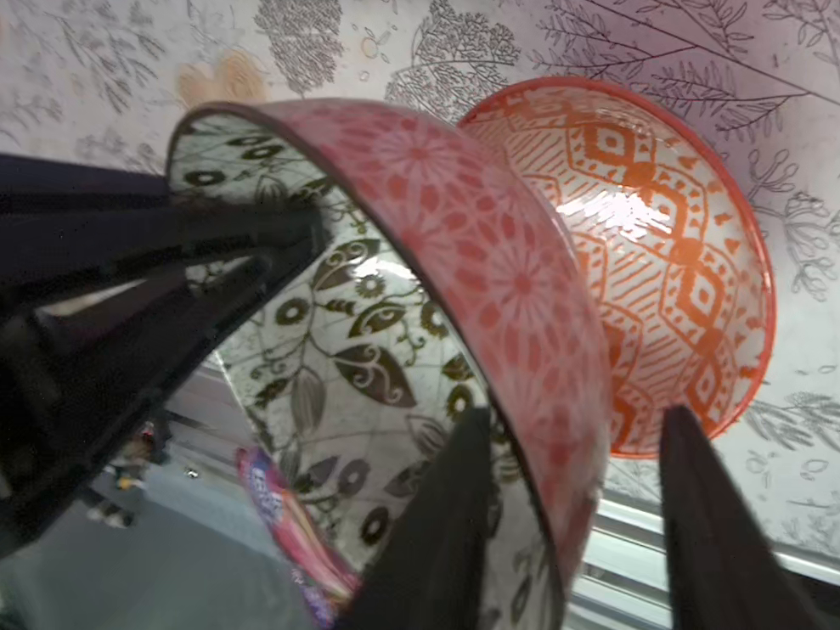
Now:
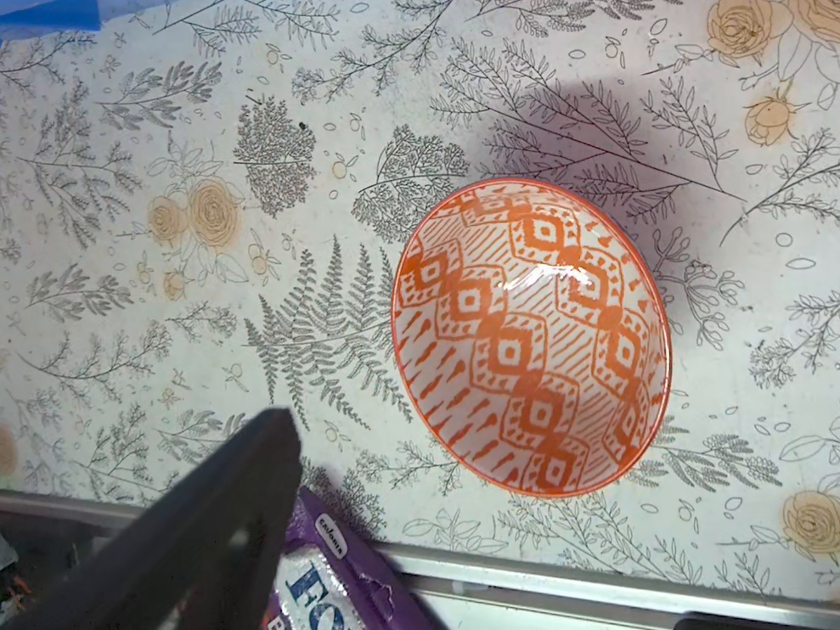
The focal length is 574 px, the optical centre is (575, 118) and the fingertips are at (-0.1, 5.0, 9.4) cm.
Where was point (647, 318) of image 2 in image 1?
[736, 261]
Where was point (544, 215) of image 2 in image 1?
[610, 123]
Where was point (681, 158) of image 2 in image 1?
[799, 60]
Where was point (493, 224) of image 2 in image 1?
[547, 129]
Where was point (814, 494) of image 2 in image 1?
out of view
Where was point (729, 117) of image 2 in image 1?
out of view
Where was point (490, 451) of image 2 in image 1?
[531, 377]
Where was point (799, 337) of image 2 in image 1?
out of view
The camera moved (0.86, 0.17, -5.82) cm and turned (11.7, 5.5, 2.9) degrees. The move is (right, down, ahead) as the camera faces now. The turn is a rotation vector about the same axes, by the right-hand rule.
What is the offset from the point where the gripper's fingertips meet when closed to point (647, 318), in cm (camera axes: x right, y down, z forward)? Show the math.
Match in image 1: (736, 261)
Lens distortion: small, but non-square pixels can throw off triangulation
Estimated depth ≈ 23.7 cm
Right of the camera ≈ 3.0 cm
Down from the camera ≈ 7.7 cm
Offset = (right, down, depth) - fingertips = (3.0, 7.7, 23.7) - (-0.1, 5.0, 9.4) = (3.1, 2.7, 14.3) cm
Would the fingertips close on that exact spot? no
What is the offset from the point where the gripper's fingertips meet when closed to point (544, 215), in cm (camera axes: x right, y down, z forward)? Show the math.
Match in image 1: (610, 123)
Lens distortion: small, but non-square pixels can throw off triangulation
Estimated depth ≈ 25.8 cm
Right of the camera ≈ -1.4 cm
Down from the camera ≈ 4.1 cm
Offset = (right, down, depth) - fingertips = (-1.4, 4.1, 25.8) - (-0.1, 5.0, 9.4) = (-1.3, -0.9, 16.4) cm
Would the fingertips close on that exact spot? no
